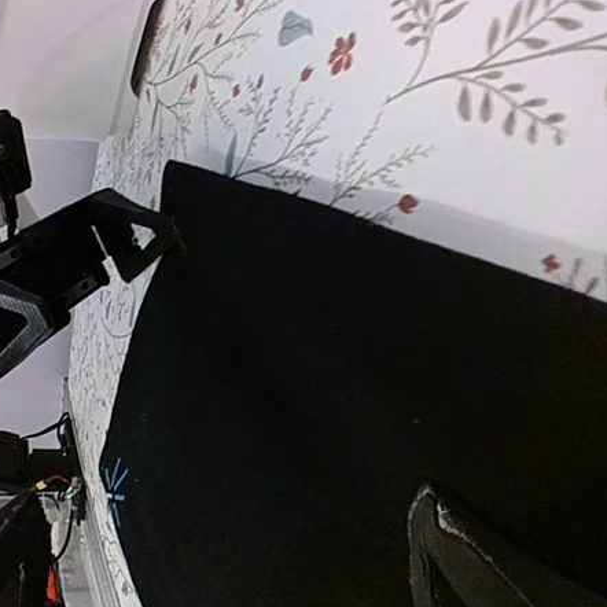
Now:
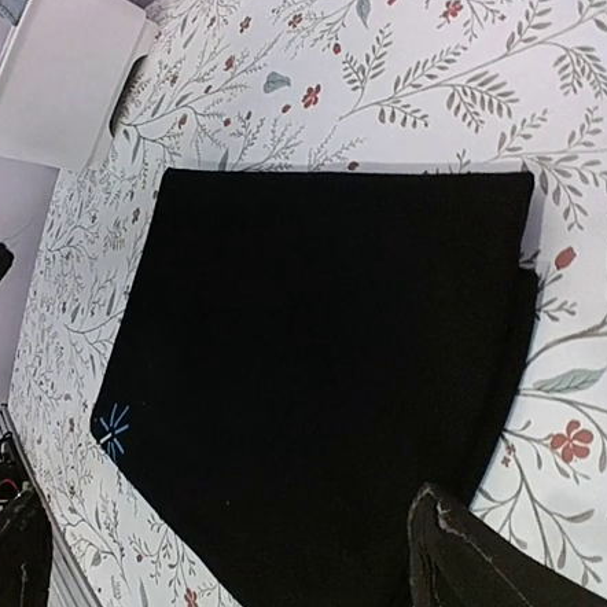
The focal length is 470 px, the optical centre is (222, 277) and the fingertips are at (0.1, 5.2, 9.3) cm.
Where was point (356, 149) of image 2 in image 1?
[414, 168]
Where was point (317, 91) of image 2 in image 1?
[351, 44]
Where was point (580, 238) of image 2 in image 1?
out of view
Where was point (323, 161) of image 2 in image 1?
[358, 181]
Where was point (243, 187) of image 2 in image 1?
[249, 211]
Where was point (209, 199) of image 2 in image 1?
[211, 219]
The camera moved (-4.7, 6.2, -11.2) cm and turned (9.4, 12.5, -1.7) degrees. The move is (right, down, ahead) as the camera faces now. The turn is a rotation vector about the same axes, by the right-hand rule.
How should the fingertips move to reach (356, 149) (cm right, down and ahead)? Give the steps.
In image 1: (414, 168)
Lens distortion: significant, but it mostly cancels in the depth
With the camera's turn undone = (414, 168) rotated by (-9.4, -12.5, 1.7) degrees = (301, 255)
Shift in y = 255 - 149 = 106 px
Pixels from centre = 255 - 277 = -22 px
Depth = (focal length * move down - pixels from centre * move ahead) / shift = (470 * 6.2 - (-22) * (-11.2)) / 106 = (2914 - 246.4) / 106 = 2667.6 / 106 = 25.2 cm
Right of the camera: about 7.6 cm
Down from the camera: about -7.3 cm
Offset = (right, down, depth) - fingertips = (7.6, -7.3, 25.2) - (0.1, 5.2, 9.3) = (7.5, -12.5, 15.9) cm
Between the fingers? no
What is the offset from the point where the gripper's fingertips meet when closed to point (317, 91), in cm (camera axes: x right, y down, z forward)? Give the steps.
In image 1: (351, 44)
Lens distortion: significant, but it mostly cancels in the depth
With the camera's turn undone = (351, 44) rotated by (-9.4, -12.5, 1.7) degrees = (246, 142)
Shift in x = 246 - 317 = -71 px
Pixels from centre = 246 - 222 = 24 px
Depth = (focal length * move right - pixels from centre * move ahead) / shift = (470 * (-4.7) - 24 * (-11.2)) / (-71) = (-2209 - (-268.8)) / (-71) = -1940.2 / (-71) = 27.3 cm
Right of the camera: about 6.0 cm
Down from the camera: about -11.6 cm
Offset = (right, down, depth) - fingertips = (6.0, -11.6, 27.3) - (0.1, 5.2, 9.3) = (5.9, -16.8, 18.0) cm
Between the fingers? no
